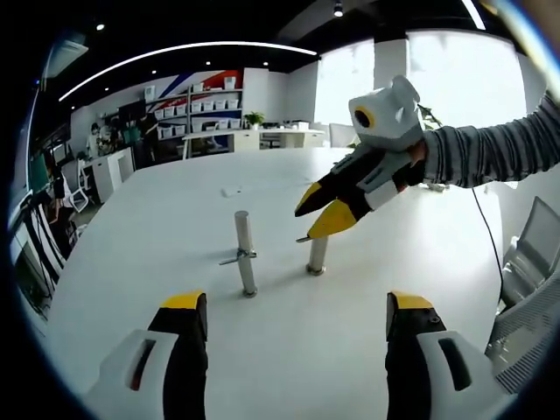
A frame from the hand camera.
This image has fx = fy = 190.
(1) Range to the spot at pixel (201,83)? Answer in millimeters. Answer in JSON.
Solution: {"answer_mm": 3603}
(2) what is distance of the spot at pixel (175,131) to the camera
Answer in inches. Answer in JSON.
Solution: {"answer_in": 151.2}
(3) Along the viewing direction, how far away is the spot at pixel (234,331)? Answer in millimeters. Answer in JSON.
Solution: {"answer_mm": 158}
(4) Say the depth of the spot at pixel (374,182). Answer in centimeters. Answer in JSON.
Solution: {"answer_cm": 16.8}
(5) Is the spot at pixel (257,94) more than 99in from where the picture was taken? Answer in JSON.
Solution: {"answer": true}
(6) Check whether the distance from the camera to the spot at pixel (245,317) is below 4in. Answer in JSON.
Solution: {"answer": false}
